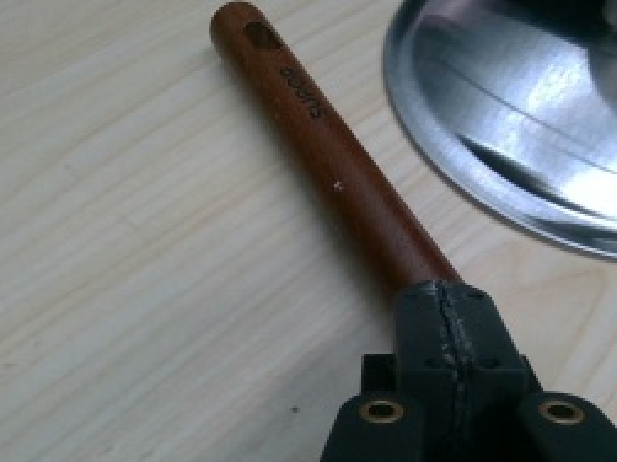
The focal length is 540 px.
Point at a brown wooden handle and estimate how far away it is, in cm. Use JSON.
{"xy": [357, 192], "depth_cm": 11.5}
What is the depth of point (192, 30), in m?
0.175
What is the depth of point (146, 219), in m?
0.140
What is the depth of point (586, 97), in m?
0.161
